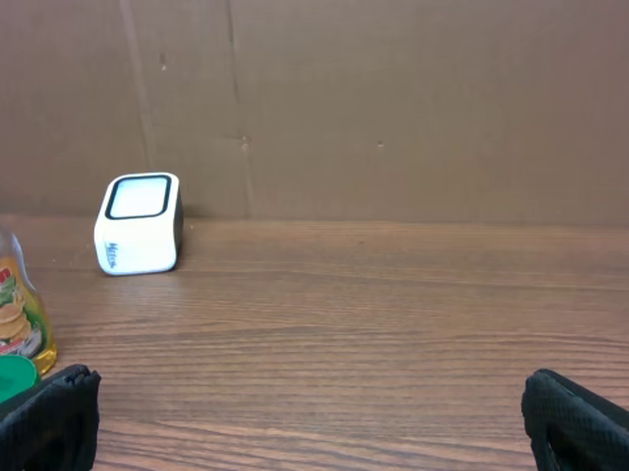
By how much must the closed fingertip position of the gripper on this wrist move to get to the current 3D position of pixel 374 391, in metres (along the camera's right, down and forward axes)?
(0.046, 0.088, 0.237)

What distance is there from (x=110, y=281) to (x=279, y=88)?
1.066 feet

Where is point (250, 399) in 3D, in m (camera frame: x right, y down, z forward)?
(-0.049, 0.127, 0.329)

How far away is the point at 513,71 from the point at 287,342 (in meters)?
0.433

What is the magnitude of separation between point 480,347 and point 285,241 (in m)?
0.290

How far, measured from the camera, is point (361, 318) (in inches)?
16.47

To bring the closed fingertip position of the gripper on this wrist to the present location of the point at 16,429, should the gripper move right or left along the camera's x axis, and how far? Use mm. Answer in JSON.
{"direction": "left", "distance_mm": 51}

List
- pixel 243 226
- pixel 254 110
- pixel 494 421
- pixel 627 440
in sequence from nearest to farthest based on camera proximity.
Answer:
pixel 627 440 < pixel 494 421 < pixel 254 110 < pixel 243 226

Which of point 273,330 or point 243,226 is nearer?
point 273,330

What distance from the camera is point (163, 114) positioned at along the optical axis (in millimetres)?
606

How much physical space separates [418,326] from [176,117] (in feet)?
1.442

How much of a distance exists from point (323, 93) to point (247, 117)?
11.2 centimetres

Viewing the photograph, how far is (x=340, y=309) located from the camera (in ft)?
1.421

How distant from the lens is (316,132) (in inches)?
23.27

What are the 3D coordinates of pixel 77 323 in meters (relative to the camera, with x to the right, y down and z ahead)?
(-0.235, 0.088, 0.424)

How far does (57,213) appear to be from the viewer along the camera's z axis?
69.6cm

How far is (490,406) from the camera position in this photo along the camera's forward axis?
0.315m

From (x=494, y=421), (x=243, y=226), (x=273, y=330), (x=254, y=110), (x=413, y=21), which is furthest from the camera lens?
(x=243, y=226)

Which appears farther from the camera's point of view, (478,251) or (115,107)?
(115,107)

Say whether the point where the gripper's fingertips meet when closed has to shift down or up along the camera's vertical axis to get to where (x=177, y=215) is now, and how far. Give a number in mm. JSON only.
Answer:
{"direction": "up", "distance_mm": 60}

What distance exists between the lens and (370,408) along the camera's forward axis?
31.8cm

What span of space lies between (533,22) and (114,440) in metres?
0.605

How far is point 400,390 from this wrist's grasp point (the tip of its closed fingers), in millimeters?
262

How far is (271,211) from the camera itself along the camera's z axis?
65.1 centimetres

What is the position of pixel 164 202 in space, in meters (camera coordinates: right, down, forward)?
(-0.183, -0.041, 0.522)

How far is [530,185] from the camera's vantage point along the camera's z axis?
586 millimetres

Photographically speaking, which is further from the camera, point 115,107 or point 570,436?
point 115,107
